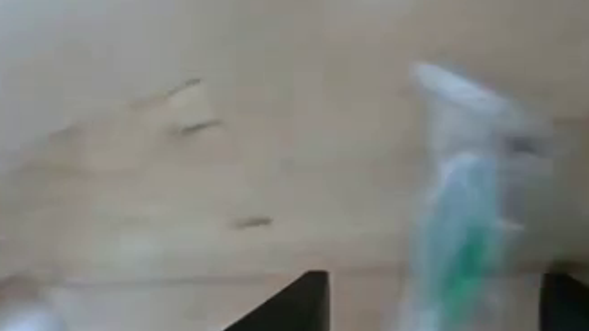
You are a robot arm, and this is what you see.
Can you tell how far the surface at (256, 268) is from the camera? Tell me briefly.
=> Roughly 6.3 in.
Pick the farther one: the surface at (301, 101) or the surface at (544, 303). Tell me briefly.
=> Farther: the surface at (301, 101)
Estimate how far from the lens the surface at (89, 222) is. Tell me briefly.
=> Approximately 8.2 in.
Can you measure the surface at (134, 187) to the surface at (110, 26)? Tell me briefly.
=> That's roughly 2.0 in.
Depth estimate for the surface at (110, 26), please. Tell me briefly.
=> Its depth is about 5.8 in.
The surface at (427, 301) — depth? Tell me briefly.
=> It's about 4.9 in away.
